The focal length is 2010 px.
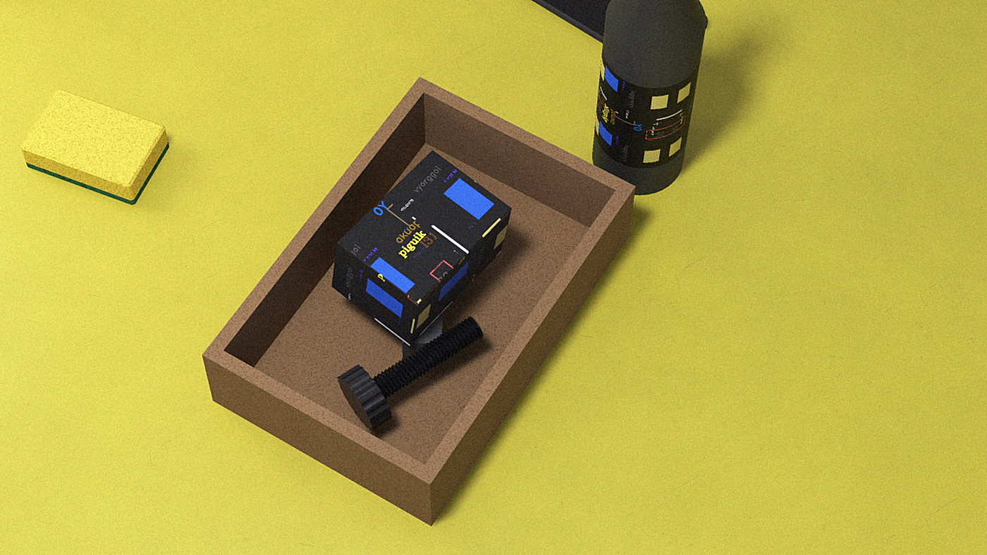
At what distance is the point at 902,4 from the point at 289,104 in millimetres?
542

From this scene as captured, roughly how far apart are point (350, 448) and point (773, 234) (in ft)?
1.329

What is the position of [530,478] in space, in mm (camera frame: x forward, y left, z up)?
(1523, -28, -153)

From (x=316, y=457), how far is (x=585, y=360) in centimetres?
22.5

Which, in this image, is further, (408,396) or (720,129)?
(720,129)

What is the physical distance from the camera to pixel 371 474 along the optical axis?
1.487m

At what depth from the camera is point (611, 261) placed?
1.620 m

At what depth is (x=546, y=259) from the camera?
5.308 feet

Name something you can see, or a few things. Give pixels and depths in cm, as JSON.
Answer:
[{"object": "bolt", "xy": [402, 372], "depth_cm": 151.8}]

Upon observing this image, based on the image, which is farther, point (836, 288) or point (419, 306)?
point (836, 288)

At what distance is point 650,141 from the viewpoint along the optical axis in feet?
5.203

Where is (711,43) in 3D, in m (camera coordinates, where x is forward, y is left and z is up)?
(1.734, -0.188, 0.202)

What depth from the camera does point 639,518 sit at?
150.7 cm

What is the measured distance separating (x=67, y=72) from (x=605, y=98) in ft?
1.549

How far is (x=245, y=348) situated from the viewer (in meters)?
1.529

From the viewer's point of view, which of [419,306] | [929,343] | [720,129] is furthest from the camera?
[720,129]

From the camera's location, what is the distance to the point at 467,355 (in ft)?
5.159

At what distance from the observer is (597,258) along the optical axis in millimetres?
1569
